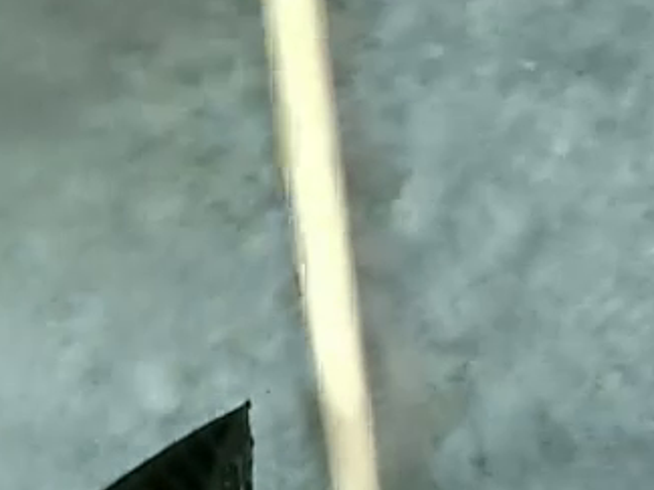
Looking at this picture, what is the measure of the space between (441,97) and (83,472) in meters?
0.080

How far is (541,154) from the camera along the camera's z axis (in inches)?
4.63

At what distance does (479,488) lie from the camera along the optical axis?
5.39 inches

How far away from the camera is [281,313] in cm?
12.9

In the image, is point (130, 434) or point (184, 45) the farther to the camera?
point (130, 434)

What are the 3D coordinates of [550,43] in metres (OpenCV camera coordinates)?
(0.027, -0.024, 0.113)

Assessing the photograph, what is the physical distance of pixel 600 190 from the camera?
119 millimetres

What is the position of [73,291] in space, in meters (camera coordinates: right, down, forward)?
(-0.036, 0.007, 0.130)

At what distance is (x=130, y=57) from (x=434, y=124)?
40 millimetres

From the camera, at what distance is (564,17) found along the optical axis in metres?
0.111

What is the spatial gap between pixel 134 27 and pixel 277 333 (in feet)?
0.150

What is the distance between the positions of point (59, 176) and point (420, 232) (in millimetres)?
50

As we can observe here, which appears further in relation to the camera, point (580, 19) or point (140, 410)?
point (140, 410)

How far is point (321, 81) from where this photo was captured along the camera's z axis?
0.379ft

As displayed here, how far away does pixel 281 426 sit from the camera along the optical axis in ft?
0.444

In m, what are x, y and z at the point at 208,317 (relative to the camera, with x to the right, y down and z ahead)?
(-0.017, 0.010, 0.130)

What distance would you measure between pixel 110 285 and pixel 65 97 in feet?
0.088

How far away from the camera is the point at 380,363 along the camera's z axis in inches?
5.13

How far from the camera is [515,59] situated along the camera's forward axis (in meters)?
0.114

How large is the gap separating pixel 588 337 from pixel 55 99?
79 millimetres
